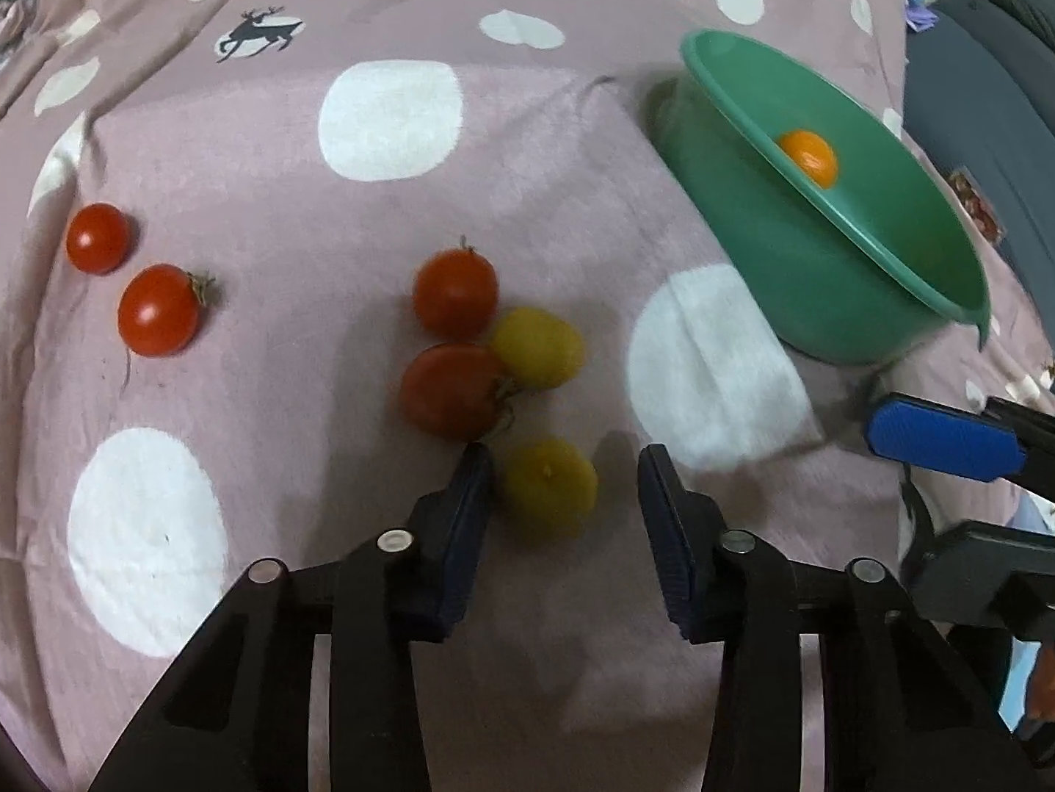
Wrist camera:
The physical width of the yellow tomato comes out to 2.5 centimetres.
In this image, the depth of the cloth is roughly 17.4 centimetres.
The Euclidean distance from the cloth at [387, 116] to the yellow tomato at [550, 484] measures 17.0 centimetres.
The z-distance from the camera to the yellow tomato is 10.6 centimetres.
